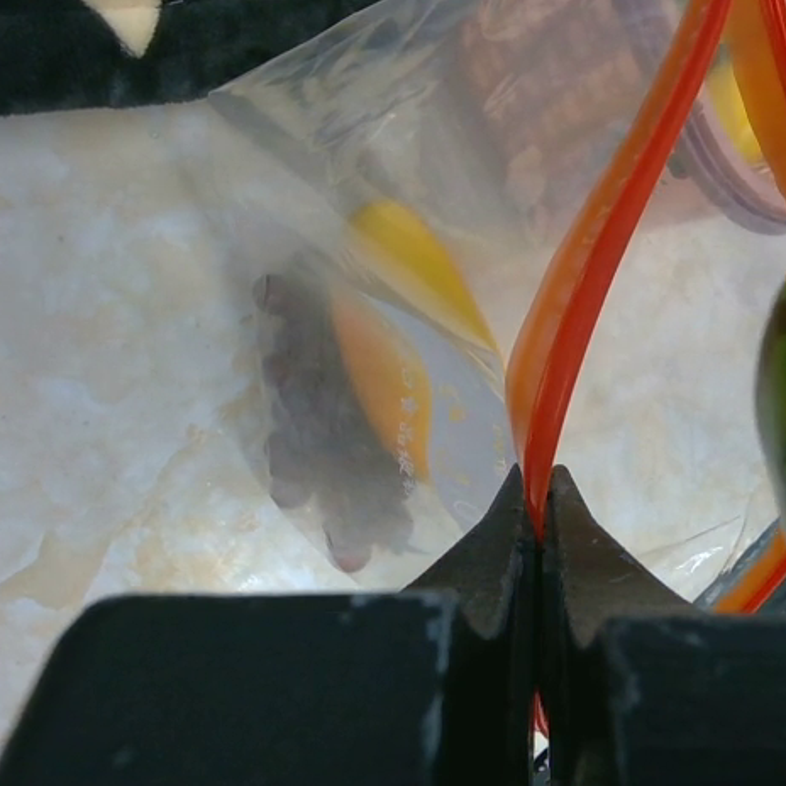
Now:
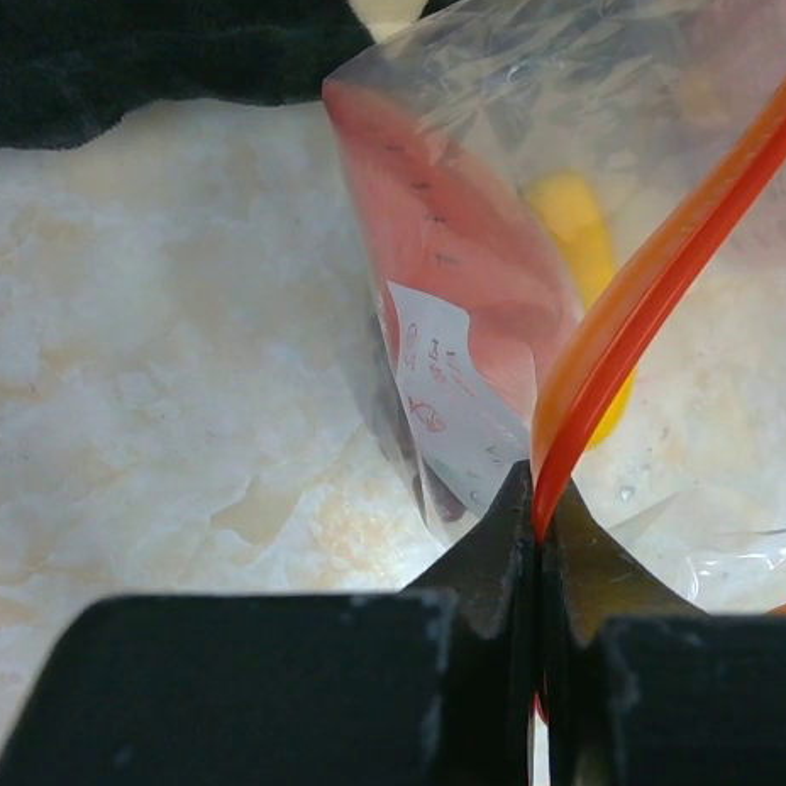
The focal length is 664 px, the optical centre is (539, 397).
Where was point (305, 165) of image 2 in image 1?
[61, 176]
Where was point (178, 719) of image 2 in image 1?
on the gripper
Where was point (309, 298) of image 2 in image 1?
[88, 325]
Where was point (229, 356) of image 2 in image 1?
out of view
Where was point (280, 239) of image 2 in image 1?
[41, 262]
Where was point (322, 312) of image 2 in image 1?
[107, 339]
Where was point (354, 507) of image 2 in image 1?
[177, 547]
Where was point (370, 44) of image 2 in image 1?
[106, 33]
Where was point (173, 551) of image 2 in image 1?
out of view
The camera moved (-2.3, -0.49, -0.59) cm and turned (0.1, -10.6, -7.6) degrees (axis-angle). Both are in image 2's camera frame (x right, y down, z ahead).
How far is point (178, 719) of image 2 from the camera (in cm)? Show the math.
In image 1: it moves with the camera, so can't triangulate
Estimated depth ≈ 3.1 cm
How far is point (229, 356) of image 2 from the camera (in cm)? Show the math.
In image 1: out of view, so can't triangulate
Estimated depth ≈ 31.4 cm
